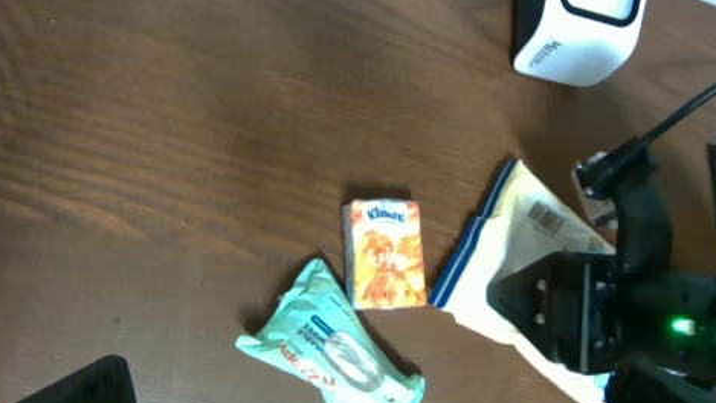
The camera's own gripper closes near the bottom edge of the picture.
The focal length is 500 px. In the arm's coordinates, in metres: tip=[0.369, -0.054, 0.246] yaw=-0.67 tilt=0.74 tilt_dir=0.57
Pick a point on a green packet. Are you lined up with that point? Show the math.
Green packet: pixel (312, 341)
Where the gripper would land if it went straight down: (258, 346)
Error right in the picture ≈ 0.032 m
Error up in the picture ≈ 0.003 m
Picture right, in the arm's axes = (cos(yaw), sin(yaw)) = (cos(-0.67), sin(-0.67)) = (0.784, -0.621)
Picture up, in the arm's axes = (-sin(yaw), cos(yaw)) = (0.621, 0.784)
Move = error right × picture right + error up × picture up = 0.032 × (0.784, -0.621) + 0.003 × (0.621, 0.784) = (0.027, -0.018) m
Goal = tip + move = (0.369, -0.054) + (0.027, -0.018) = (0.396, -0.072) m
Distance to move = √(0.027² + (-0.018)²) = 0.032 m
Lined up (within 0.02 m)? 0.032 ≥ 0.02, so no
